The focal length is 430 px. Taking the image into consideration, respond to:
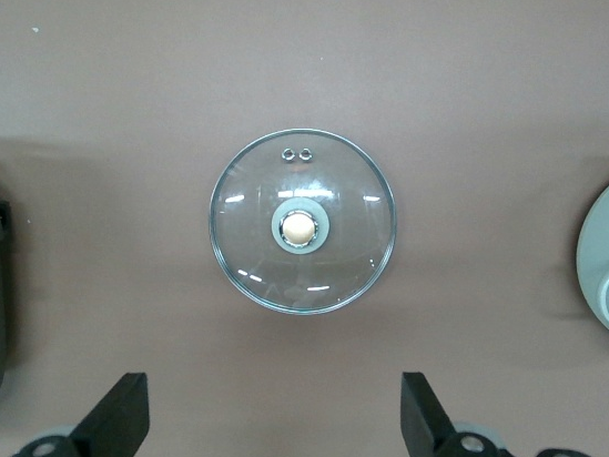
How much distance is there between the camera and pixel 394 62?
52.0 cm

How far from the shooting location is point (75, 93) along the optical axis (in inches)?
21.18

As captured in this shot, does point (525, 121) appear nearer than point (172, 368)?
Yes

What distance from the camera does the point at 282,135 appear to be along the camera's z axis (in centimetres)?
53.7

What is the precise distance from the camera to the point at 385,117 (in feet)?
1.739

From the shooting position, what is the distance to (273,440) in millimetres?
597

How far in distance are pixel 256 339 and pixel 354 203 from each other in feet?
0.732

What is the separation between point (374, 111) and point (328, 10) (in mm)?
133

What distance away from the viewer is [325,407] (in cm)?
58.8

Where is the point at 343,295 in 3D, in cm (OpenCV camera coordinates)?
(5.1, 8.7, 56.4)

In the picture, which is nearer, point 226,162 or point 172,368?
point 226,162

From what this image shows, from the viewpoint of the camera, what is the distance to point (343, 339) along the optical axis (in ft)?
1.881

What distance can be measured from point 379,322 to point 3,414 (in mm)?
543

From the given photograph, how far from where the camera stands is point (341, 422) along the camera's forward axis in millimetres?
590

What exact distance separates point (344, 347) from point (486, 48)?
41.7cm

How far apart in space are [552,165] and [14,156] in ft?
2.255

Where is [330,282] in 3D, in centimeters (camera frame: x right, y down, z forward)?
(3.3, 7.0, 56.3)

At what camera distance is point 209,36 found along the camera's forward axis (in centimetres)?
52.3

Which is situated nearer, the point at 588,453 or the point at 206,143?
the point at 206,143

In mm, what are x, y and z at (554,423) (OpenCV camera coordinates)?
(335, 262, 579)

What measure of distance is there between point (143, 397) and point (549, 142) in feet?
1.796
